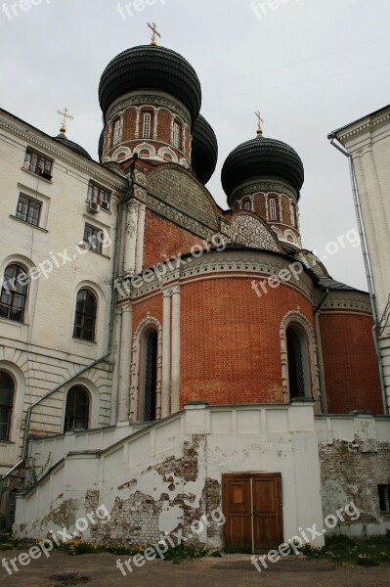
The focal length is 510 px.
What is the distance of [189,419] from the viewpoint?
32.8ft

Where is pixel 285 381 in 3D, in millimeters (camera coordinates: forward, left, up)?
(13914, -2503, -2409)

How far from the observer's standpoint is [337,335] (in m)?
17.8

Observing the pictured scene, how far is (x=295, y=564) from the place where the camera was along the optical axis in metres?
7.86

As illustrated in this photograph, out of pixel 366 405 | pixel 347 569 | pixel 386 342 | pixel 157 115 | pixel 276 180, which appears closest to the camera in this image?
pixel 347 569

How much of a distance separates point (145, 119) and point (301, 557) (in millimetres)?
21373

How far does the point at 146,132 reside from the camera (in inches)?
979

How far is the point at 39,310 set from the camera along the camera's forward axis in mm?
15602

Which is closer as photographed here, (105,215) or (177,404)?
(177,404)

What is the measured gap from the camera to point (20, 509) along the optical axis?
38.7ft

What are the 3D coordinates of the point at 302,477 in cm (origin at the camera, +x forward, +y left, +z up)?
(932, -198, -340)

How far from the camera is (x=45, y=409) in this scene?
48.7 feet

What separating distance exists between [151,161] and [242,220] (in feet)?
16.7

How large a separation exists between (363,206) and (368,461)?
7.87 meters

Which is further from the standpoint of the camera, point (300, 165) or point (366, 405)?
point (300, 165)

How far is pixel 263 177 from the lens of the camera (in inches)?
1249

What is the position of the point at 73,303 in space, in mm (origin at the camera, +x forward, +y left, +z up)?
(16656, 3995, -338)

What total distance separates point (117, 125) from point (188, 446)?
2002cm

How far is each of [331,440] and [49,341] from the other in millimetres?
9042

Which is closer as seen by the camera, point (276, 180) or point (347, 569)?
point (347, 569)

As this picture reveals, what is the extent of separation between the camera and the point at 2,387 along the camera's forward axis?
14336 mm

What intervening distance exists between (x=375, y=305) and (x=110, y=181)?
10.7 m

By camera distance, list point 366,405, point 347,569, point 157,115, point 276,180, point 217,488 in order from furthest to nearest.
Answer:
point 276,180
point 157,115
point 366,405
point 217,488
point 347,569
